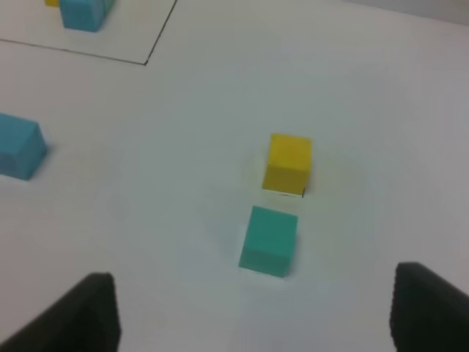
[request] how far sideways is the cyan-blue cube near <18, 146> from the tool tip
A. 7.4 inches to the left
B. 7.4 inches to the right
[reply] A.
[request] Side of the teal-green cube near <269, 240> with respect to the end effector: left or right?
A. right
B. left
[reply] A.
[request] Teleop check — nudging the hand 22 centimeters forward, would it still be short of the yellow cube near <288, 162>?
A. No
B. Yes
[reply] B.
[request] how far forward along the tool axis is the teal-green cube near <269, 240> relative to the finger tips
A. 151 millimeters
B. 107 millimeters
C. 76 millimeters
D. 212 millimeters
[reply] D.
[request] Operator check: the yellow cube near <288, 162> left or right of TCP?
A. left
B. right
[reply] B.
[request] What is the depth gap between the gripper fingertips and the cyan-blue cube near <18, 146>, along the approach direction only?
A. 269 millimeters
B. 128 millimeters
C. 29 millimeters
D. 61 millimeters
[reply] A.
